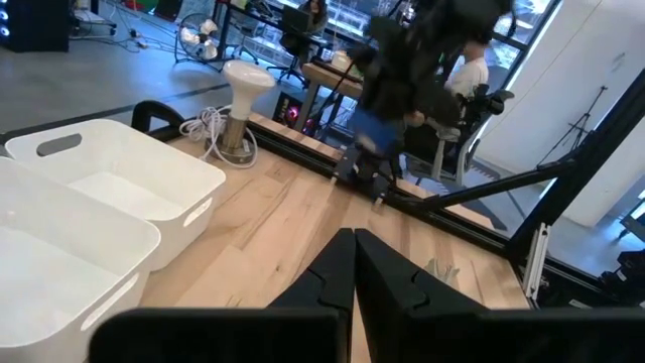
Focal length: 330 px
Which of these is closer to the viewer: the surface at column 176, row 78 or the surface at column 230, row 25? surface at column 176, row 78
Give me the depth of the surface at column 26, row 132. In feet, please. 5.9
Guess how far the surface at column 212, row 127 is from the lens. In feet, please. 2.0
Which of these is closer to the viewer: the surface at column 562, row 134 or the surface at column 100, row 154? surface at column 100, row 154
